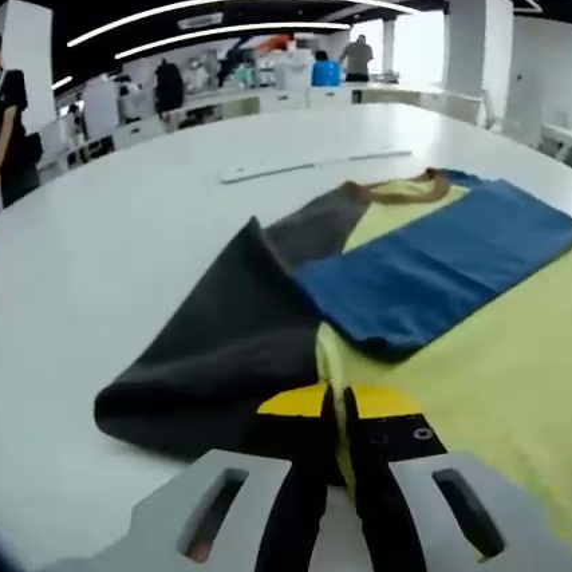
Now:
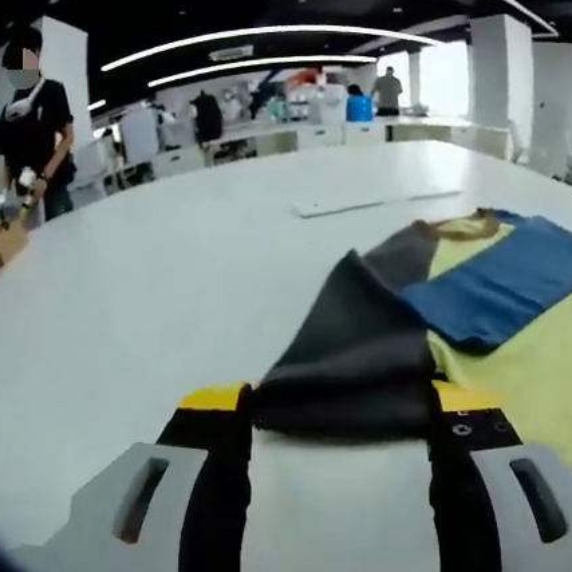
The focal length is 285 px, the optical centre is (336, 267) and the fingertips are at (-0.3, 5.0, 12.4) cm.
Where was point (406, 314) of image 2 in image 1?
[299, 301]
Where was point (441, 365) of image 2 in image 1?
[325, 376]
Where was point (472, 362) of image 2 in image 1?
[375, 371]
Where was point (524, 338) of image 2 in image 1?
[463, 334]
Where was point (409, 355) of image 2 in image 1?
[285, 360]
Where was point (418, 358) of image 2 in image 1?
[296, 365]
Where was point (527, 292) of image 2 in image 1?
[474, 272]
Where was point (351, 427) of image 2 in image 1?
[202, 447]
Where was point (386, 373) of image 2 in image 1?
[250, 383]
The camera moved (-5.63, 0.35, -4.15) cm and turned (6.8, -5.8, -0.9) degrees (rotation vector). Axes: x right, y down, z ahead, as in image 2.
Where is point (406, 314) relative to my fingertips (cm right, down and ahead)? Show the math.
Same point in image 1: (299, 301)
Lens distortion: small
With the camera's turn undone = (299, 301) rotated by (-6.8, 5.8, 0.9) degrees = (327, 335)
Disparity in x = 327 − 406 = -79 px
Pixels from centre = 327 − 336 = -9 px
Depth = (focal length × move right − pixels from centre × move ahead) ÷ disparity = (285 × (-5.63) − (-9) × (-4.15)) ÷ (-79) = (-1604.55 − 37.35) ÷ (-79) = -1641.9 ÷ (-79) = 20.8 cm
Right of the camera ≈ 5.3 cm
Down from the camera ≈ 3.5 cm
From the fingertips = (right, down, depth) − fingertips = (5.3, 3.5, 20.8) − (-0.3, 5.0, 12.4) = (5.6, -1.5, 8.4) cm
Between the fingers? no
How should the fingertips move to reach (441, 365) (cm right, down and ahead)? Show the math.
Same point in image 1: (325, 376)
Lens distortion: too large to triangulate
Depth ≈ 15.9 cm
Right of the camera ≈ 6.4 cm
Down from the camera ≈ 6.0 cm
From the fingertips = (right, down, depth) − fingertips = (6.4, 6.0, 15.9) − (-0.3, 5.0, 12.4) = (6.7, 1.0, 3.5) cm
Between the fingers? no
